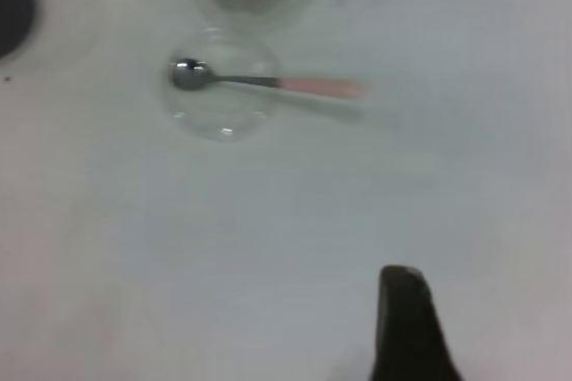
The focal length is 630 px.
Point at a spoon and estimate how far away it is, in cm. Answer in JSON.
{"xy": [192, 74], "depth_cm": 48.2}
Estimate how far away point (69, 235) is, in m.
0.440
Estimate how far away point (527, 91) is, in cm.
47.7
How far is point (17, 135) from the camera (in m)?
0.466
